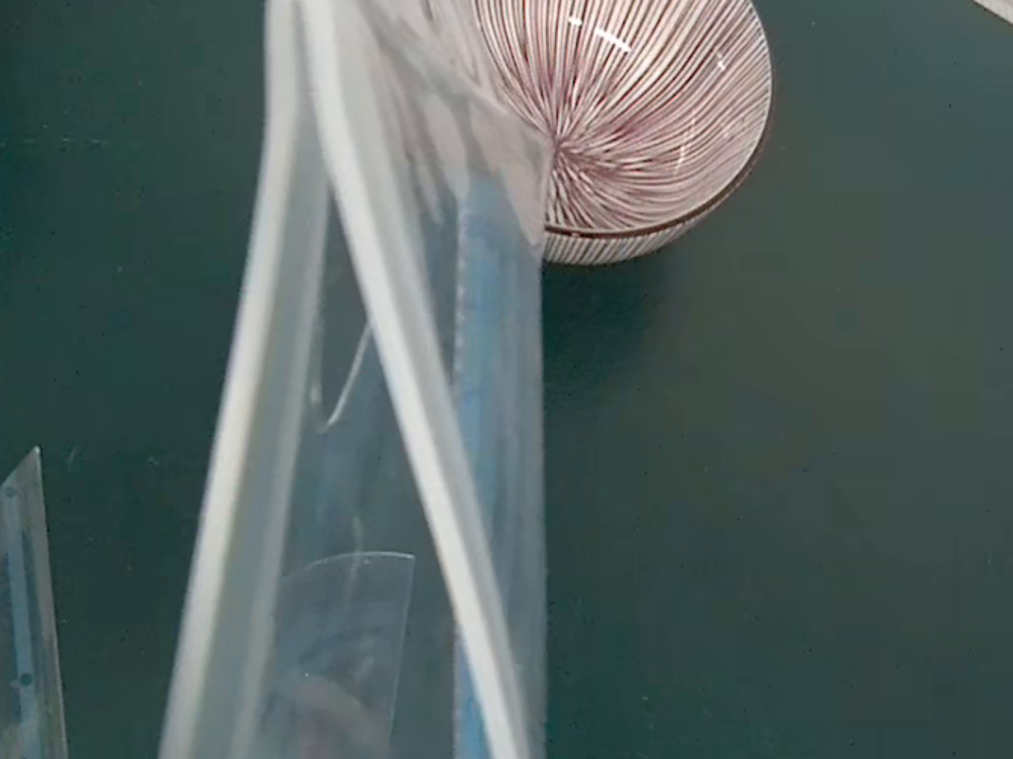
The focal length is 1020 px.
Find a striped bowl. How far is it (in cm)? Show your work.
Position in the image: (611, 8)
Edges: (508, 96), (753, 8)
Size in pixels = √((753 - 508)² + (96 - 8)²) = 260 px
True size ≈ 8.0 cm
Distance = focal length · true size / size in pixels = 1020 · 8.0 / 260 = 31.4 cm
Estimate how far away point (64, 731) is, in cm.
27.1
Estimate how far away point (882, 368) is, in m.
0.35
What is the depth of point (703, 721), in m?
0.30
